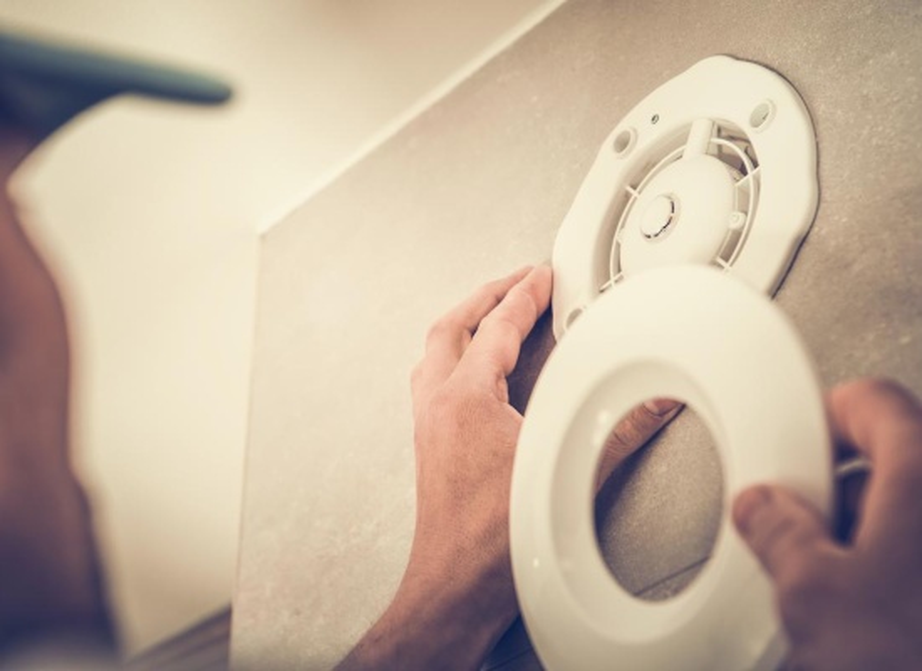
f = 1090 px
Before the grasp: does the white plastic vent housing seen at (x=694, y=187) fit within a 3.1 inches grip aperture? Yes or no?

No

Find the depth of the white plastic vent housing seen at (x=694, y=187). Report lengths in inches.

Its depth is about 19.8 inches.

